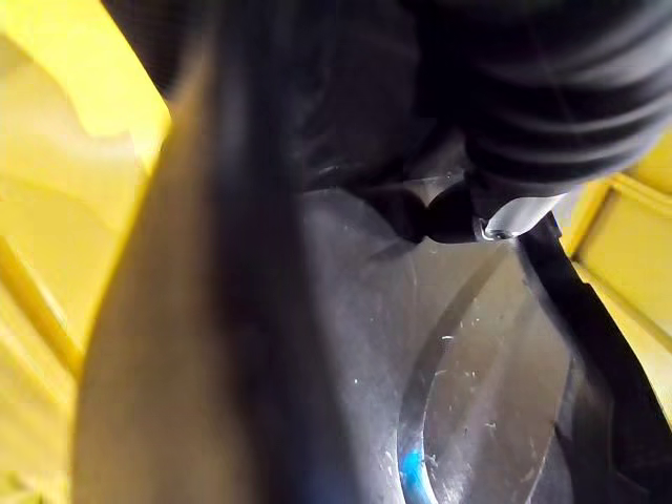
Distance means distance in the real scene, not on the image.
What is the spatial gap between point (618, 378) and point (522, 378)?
0.147m

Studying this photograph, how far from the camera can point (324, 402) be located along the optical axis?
7.2 cm

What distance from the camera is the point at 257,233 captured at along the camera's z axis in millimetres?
73

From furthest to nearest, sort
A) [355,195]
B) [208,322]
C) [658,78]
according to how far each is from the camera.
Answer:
[355,195]
[208,322]
[658,78]

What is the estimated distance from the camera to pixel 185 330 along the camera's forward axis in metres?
0.065

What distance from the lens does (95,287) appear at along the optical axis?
7.3 centimetres

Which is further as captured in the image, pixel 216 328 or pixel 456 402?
pixel 456 402

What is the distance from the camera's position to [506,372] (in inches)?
4.74

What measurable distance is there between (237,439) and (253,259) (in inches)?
1.42

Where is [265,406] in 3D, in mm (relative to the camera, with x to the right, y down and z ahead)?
(-16, 30, 65)

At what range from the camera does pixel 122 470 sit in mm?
63

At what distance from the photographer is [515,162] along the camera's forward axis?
0.210 ft

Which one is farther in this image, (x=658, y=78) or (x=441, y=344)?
(x=441, y=344)

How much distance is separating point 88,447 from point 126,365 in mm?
20

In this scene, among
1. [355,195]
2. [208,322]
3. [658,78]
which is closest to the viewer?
[658,78]

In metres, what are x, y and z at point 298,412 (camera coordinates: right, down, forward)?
(-0.010, 0.032, 0.068)

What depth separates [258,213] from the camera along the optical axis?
7.4cm

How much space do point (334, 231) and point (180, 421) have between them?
5.5cm

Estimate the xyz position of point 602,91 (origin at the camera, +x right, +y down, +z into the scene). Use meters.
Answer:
(0.039, -0.025, 0.047)

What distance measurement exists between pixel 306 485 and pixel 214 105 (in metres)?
0.080

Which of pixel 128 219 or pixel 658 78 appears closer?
pixel 658 78

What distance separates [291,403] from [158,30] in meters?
0.072

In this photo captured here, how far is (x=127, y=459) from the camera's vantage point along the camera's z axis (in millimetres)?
62
